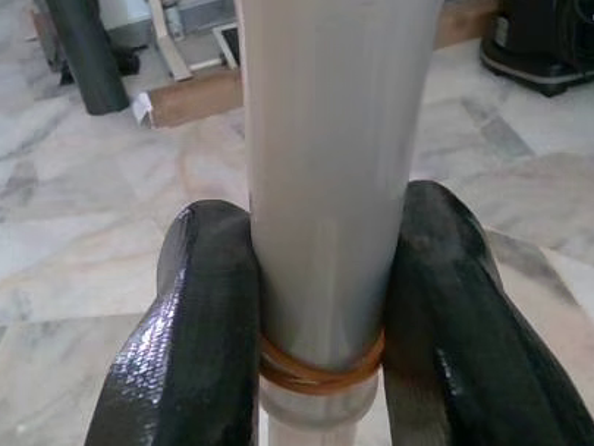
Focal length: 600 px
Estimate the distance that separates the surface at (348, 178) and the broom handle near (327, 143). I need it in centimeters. 0.6
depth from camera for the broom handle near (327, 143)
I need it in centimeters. 6.7
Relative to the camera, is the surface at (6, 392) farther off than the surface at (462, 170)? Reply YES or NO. NO
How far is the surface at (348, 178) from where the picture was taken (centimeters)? 7.0
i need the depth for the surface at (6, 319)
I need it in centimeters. 106.6
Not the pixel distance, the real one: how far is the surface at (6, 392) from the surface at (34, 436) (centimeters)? 10.5
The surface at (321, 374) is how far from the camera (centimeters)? 9.2
